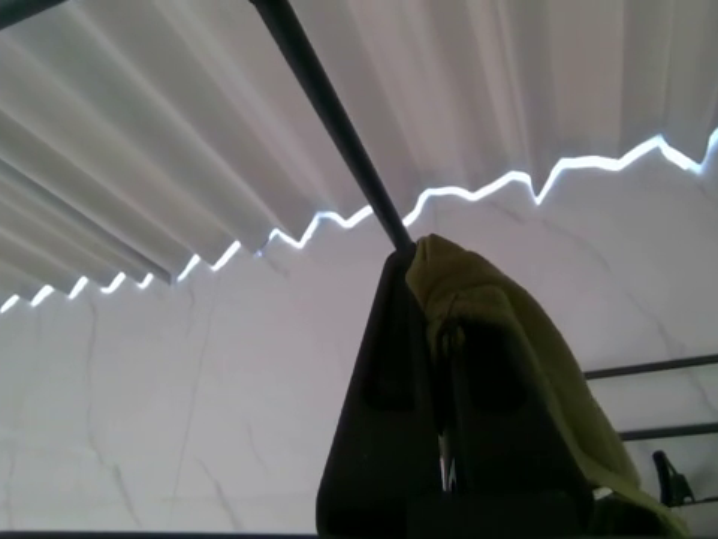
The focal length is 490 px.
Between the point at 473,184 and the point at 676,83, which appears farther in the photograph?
the point at 473,184

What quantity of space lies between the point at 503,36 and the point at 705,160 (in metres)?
0.684

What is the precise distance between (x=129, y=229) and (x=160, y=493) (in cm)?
82.7

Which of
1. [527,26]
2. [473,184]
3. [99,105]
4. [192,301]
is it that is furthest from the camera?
[192,301]

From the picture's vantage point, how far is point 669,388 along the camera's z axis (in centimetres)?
102.9

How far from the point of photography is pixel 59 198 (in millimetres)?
1489

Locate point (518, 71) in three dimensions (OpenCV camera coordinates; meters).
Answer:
(0.365, -0.453, 1.086)

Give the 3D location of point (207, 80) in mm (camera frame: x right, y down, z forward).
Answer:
(-360, -452, 1169)

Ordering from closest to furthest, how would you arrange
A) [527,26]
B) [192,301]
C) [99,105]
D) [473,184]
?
[527,26], [99,105], [473,184], [192,301]

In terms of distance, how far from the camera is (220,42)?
106.6 centimetres

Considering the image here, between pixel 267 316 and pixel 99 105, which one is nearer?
pixel 99 105

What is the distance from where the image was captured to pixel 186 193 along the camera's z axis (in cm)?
149.2

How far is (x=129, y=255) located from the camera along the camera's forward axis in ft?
5.694

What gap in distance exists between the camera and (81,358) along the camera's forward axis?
1784 millimetres

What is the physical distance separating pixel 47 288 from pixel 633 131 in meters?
2.176

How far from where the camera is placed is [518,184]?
142.9 cm

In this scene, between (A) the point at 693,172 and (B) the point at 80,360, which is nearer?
(A) the point at 693,172

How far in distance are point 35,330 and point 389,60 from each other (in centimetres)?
174.0

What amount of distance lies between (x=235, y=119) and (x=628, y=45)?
0.953 meters

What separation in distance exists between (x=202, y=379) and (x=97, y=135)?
76.3cm

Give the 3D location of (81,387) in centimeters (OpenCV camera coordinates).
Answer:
(-96.2, 40.9, 171.5)

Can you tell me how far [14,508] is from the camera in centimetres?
155.8

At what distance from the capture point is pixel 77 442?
1.599 meters
